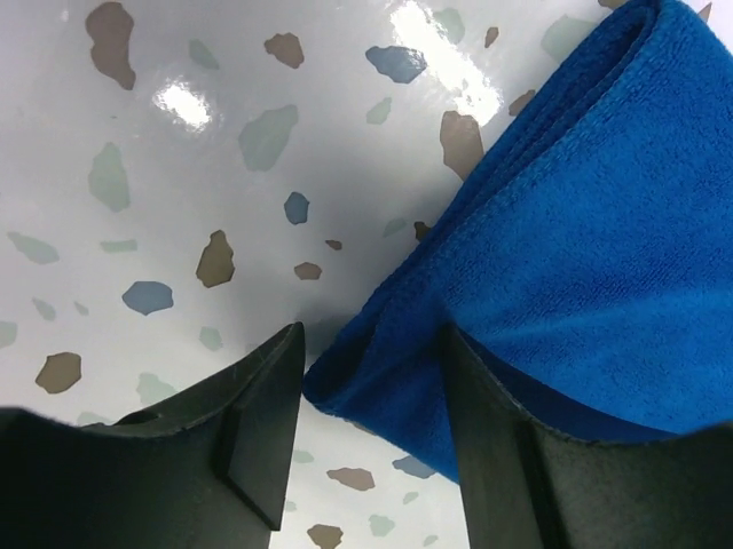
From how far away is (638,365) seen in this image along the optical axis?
0.493ft

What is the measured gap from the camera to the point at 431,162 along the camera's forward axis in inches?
5.15

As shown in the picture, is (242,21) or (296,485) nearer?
(242,21)

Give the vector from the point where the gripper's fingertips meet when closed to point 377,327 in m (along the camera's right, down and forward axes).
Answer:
(0.002, -0.004, -0.018)

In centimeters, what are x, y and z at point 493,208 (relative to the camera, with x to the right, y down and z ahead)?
(3.1, -1.9, 11.8)

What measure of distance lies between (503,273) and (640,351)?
0.060m

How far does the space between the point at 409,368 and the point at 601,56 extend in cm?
10.1

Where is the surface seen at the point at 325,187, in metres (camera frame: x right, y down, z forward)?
(-0.015, -0.028, 0.132)

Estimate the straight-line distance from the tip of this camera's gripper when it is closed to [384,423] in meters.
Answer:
0.030

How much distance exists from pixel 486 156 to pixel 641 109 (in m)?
0.039

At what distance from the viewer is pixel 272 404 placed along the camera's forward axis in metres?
0.104

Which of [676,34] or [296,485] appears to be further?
[296,485]

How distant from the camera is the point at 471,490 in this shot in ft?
0.345

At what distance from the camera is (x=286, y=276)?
143mm

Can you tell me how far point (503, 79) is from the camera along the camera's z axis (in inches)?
4.81

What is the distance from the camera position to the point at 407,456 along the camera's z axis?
18.1 centimetres

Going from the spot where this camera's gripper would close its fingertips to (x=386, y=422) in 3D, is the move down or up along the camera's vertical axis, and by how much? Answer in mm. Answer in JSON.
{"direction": "down", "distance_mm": 29}

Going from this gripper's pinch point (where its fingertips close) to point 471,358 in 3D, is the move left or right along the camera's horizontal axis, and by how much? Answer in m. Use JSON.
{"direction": "right", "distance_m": 0.025}

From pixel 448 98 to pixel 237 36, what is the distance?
0.057 m

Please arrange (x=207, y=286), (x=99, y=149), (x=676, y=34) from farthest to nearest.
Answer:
(x=207, y=286), (x=99, y=149), (x=676, y=34)

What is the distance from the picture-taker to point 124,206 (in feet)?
0.427

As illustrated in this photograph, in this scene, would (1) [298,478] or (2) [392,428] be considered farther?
(1) [298,478]

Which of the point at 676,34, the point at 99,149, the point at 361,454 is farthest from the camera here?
the point at 361,454

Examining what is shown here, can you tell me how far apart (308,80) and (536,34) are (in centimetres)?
6.2

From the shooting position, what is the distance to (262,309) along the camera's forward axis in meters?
0.148

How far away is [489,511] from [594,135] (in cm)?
9.0

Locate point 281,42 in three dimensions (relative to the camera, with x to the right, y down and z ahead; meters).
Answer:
(-0.024, -0.061, 0.115)
